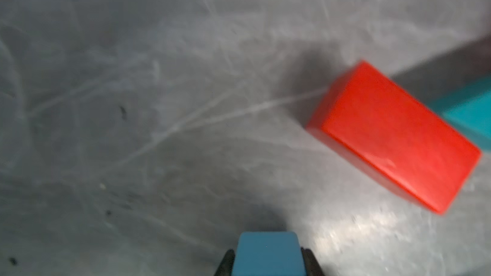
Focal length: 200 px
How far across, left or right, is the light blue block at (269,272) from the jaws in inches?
left 0.1 inches
